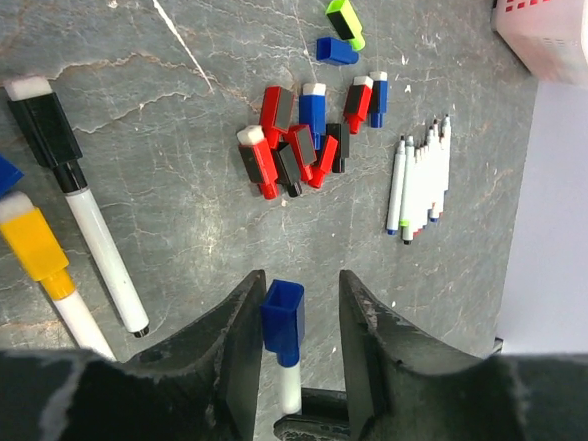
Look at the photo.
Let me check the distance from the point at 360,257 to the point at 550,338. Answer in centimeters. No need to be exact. About 63 cm.
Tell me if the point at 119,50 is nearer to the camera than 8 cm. No.
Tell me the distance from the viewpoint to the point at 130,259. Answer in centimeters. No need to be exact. About 18 cm.
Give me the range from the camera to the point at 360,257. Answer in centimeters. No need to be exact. About 32 cm.
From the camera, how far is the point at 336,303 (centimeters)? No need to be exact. About 31 cm.
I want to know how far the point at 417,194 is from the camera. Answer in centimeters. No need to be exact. About 37 cm.
